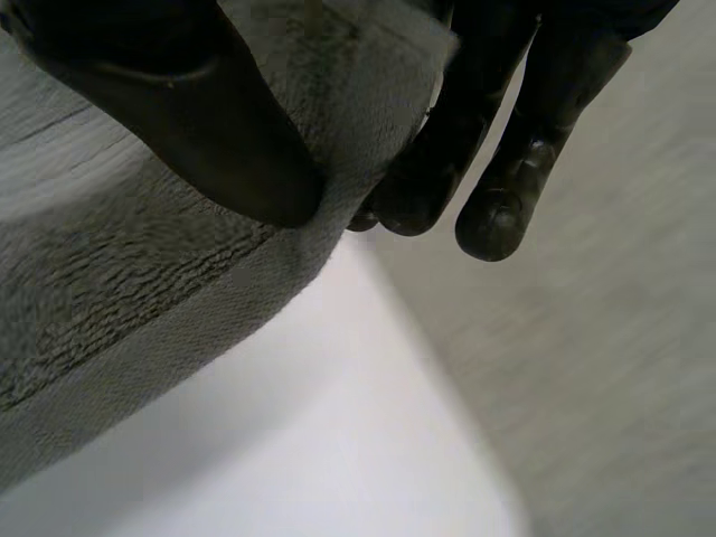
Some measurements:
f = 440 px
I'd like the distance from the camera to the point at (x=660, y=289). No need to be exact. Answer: Approximately 0.48 meters.
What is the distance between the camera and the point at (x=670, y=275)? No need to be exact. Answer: Approximately 0.48 meters.
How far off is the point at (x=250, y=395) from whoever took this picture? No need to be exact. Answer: Approximately 0.32 meters.
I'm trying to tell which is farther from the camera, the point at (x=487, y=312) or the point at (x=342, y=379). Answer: The point at (x=487, y=312).
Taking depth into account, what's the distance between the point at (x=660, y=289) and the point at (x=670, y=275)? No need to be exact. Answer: Approximately 0.02 meters.
